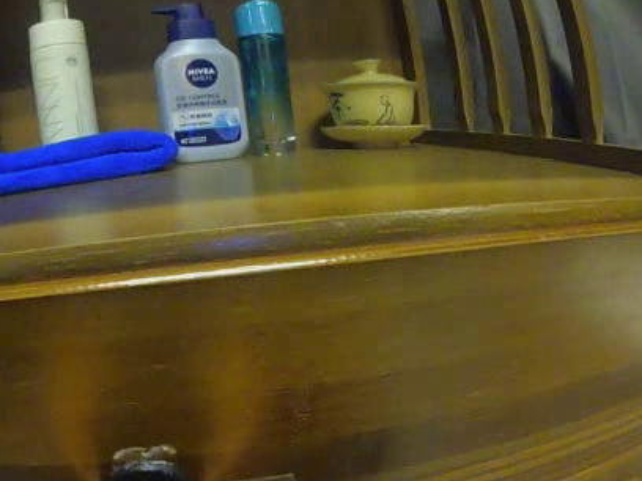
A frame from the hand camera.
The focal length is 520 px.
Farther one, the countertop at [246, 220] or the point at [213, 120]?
The point at [213, 120].
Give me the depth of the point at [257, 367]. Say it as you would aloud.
One hundred twenty-nine millimetres.
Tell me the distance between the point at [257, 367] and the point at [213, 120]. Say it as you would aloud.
Two hundred sixty-eight millimetres.
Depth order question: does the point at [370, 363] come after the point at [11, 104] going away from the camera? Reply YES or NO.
NO.
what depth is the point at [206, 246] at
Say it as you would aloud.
One hundred twenty-eight millimetres.
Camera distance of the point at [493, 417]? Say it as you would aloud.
One hundred fifty-six millimetres.
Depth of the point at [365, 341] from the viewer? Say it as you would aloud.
One hundred thirty-seven millimetres.
